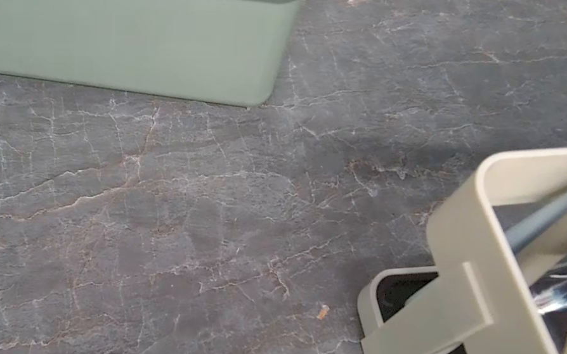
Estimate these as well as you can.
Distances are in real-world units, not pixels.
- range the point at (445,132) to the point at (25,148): 31.8 centimetres
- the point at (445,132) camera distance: 35.7 centimetres
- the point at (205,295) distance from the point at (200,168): 9.3 centimetres
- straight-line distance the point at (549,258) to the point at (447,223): 4.0 centimetres
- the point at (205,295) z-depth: 25.6 centimetres
